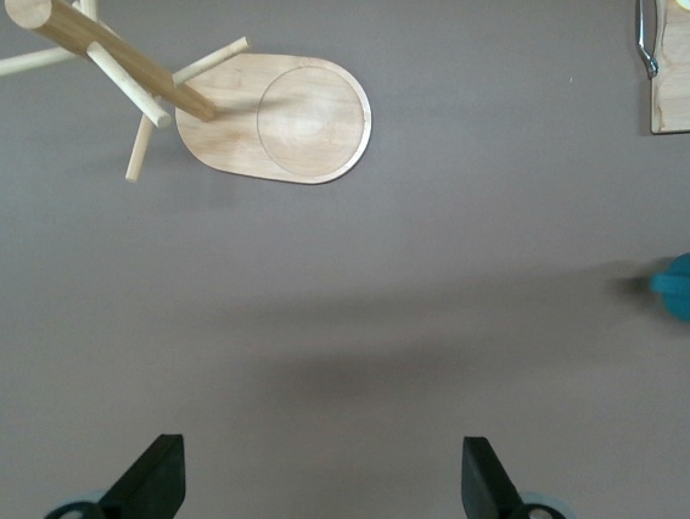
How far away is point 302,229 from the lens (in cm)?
54.7

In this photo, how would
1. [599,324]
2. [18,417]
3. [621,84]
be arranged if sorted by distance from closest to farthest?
[621,84] → [599,324] → [18,417]

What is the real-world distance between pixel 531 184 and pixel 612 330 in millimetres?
201

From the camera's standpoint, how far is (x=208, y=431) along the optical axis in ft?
1.91

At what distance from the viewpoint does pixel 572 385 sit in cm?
55.9

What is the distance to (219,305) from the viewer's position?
56.0 centimetres

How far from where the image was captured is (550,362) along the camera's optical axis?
55.7 cm

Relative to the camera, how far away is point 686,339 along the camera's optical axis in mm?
548

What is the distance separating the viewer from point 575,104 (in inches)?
20.45

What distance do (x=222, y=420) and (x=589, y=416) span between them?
45.0 cm

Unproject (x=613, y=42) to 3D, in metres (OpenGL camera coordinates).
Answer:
(0.295, 0.238, -0.510)

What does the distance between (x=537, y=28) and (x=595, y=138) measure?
0.14 meters

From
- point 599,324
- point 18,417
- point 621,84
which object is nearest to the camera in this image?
point 621,84

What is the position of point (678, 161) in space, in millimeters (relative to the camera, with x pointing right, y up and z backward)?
(378, 111, -523)

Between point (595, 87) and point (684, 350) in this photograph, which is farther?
point (684, 350)

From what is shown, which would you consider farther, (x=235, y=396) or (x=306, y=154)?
(x=235, y=396)

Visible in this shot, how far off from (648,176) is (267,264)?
17.63 inches

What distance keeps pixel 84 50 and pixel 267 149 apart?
0.25 m

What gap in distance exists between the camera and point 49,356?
0.57 meters

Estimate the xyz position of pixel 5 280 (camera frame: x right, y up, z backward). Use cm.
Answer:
(-40.3, -2.5, -56.4)

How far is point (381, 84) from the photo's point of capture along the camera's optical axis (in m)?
0.52

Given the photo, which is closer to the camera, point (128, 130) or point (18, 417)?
point (128, 130)

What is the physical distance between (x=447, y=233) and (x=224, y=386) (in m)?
0.32
